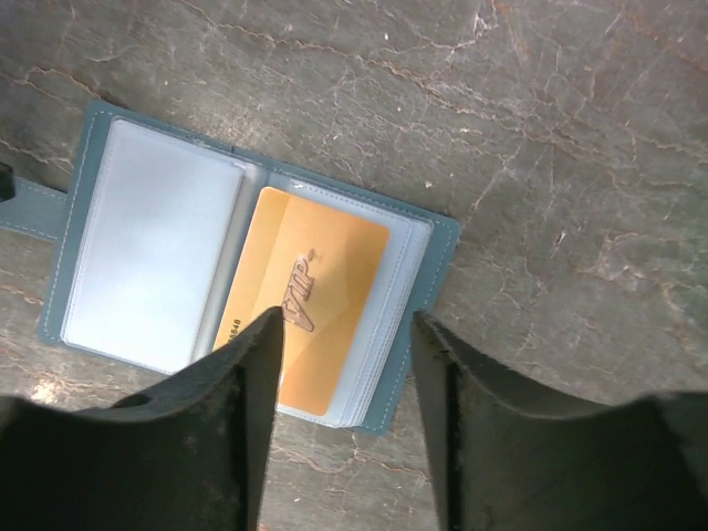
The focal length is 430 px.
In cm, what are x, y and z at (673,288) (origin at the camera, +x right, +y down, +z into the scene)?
(15.1, 1.0, 20.2)

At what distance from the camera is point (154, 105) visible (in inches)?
6.99

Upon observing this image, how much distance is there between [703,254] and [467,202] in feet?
0.378

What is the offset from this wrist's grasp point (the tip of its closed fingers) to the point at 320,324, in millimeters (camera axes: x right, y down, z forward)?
(-11, 6, 31)

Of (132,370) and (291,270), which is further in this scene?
(132,370)

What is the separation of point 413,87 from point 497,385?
0.139 metres

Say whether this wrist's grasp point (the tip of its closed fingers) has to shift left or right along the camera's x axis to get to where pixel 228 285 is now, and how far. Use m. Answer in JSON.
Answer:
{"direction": "left", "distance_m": 0.049}

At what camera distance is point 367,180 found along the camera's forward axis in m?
0.187

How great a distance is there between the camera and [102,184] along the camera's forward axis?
0.173 m

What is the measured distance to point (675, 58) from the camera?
18.4 cm

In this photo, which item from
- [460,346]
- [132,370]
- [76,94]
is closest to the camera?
[460,346]

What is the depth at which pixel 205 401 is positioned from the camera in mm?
74

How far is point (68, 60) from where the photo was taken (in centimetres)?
17.3

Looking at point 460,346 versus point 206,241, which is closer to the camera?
point 460,346

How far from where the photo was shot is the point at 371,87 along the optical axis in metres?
0.180

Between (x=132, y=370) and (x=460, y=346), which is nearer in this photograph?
(x=460, y=346)

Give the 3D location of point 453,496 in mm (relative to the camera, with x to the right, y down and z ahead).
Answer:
(21, 48, 90)

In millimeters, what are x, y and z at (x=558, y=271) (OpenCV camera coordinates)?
(94, 2, 198)

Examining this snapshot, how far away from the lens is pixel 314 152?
0.184m

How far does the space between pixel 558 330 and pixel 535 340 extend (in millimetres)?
11

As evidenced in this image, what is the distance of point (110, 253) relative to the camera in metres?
0.177

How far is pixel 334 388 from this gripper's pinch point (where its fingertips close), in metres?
0.051

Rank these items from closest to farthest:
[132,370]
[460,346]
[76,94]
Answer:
[460,346] < [76,94] < [132,370]

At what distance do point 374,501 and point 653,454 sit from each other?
0.204 metres

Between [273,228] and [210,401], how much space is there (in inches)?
4.16

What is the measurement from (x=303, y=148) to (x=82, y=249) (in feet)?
0.332

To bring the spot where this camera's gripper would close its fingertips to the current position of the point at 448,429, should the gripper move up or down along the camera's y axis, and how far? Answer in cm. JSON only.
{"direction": "down", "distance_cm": 1.7}
